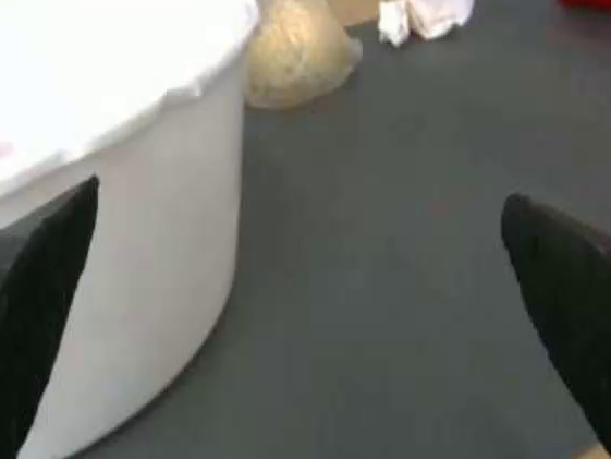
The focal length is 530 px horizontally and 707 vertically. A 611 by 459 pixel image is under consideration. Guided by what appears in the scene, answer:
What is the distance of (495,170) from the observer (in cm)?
30.5

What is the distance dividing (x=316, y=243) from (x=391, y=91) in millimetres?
169

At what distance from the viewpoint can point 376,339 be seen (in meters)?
0.21

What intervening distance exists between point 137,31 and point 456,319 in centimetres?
19.0

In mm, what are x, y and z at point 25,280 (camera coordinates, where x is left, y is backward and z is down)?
(50, -90, 7)

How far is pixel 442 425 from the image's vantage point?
0.601 feet

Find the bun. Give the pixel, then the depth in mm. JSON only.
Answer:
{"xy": [295, 41], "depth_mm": 368}

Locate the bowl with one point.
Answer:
(62, 143)

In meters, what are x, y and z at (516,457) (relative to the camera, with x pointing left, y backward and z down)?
(-0.066, -0.174, 0.054)

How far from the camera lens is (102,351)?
16.1cm

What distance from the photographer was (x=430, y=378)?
0.650 ft

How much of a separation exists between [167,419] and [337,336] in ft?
0.23

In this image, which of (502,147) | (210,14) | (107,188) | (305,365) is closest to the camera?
(107,188)

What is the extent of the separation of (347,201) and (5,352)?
0.722 feet

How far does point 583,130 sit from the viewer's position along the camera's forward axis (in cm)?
33.4

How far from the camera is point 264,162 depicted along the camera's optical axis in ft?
1.08

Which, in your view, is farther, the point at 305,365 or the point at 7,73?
the point at 7,73

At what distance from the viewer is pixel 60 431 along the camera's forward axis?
0.535 feet

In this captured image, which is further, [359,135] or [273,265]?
[359,135]

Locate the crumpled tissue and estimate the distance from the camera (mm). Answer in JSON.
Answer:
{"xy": [424, 7], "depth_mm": 479}
